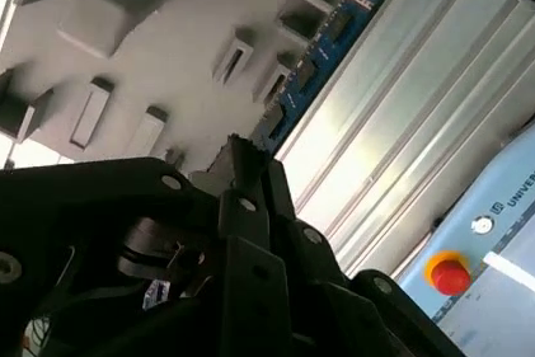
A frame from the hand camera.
- how wide is the red button, more than 68 millimeters?
- No
